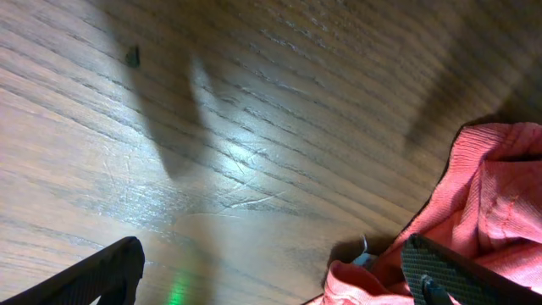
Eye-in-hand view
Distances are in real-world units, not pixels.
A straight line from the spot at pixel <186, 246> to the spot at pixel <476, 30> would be 0.151 m long.
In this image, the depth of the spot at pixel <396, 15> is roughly 0.079 m.
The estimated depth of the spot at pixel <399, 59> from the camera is 0.087 m.
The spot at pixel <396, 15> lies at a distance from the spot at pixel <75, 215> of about 0.152 m.
